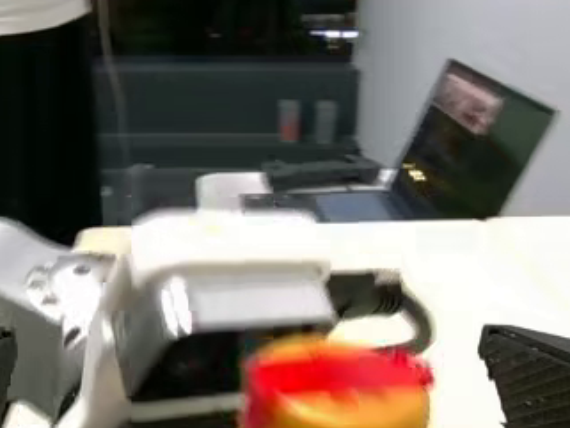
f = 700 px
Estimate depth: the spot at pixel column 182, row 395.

14.6 centimeters

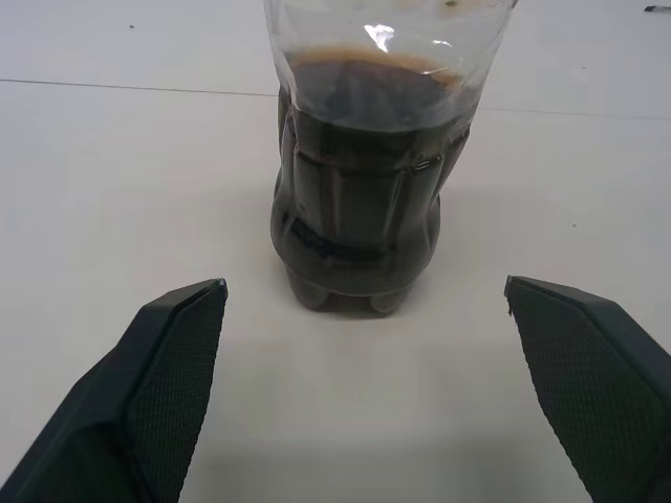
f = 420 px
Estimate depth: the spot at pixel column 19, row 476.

5.3 centimeters

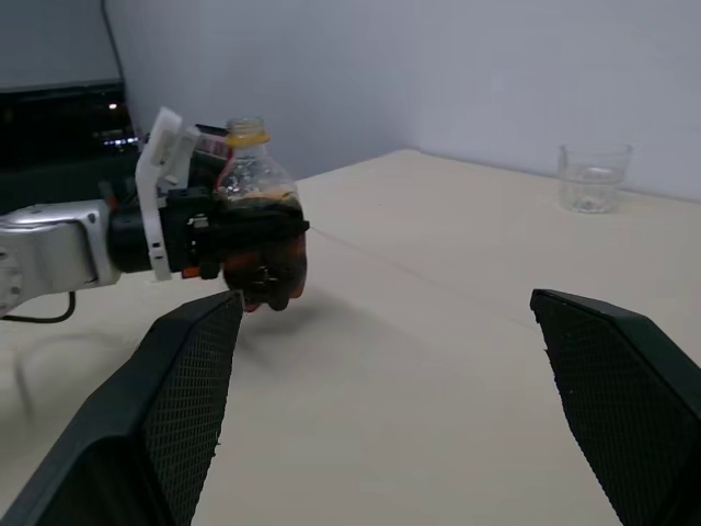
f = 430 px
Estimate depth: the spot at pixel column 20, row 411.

30.8 centimeters

